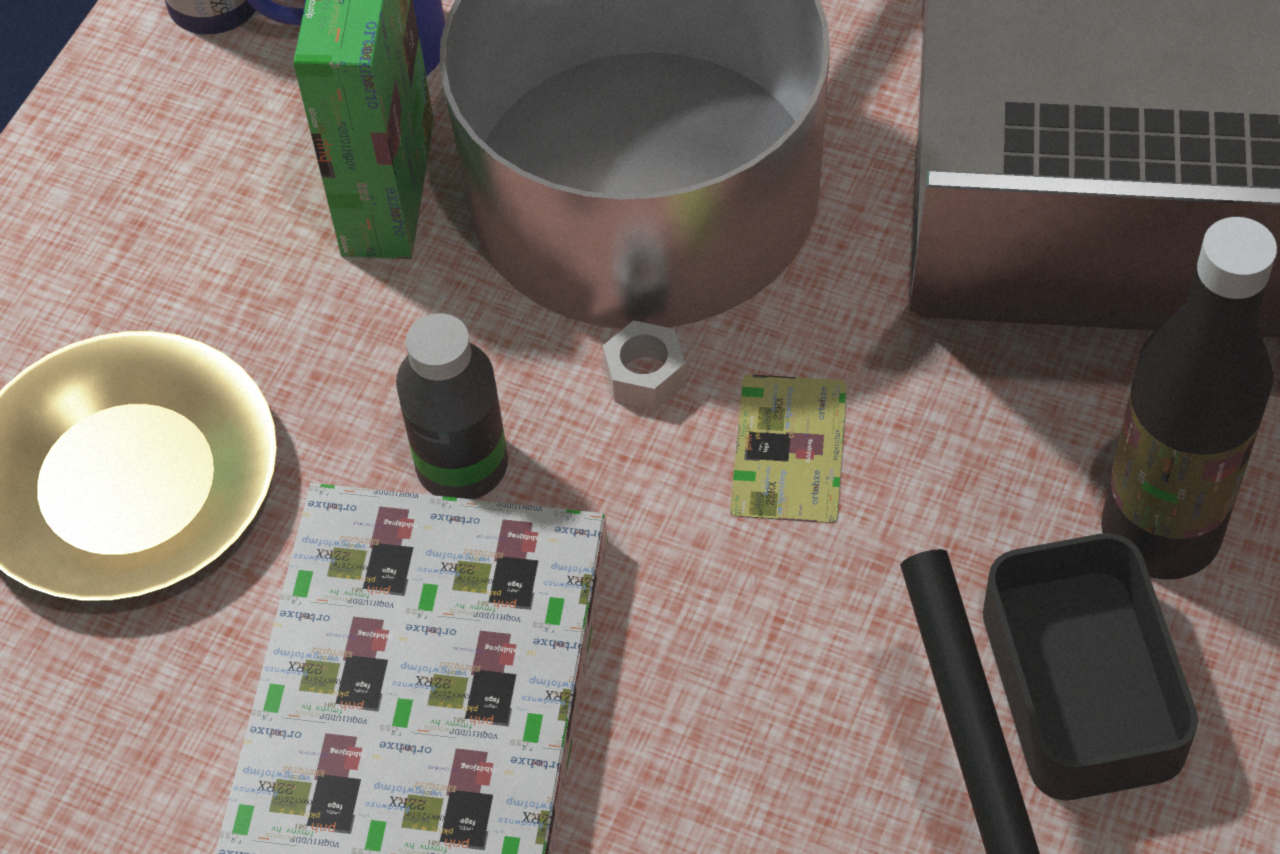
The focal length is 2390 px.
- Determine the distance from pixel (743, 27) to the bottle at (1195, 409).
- 39 cm
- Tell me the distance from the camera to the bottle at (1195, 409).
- 105 cm
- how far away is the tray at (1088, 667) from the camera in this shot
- 114 cm
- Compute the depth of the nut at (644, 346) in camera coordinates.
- 125 cm
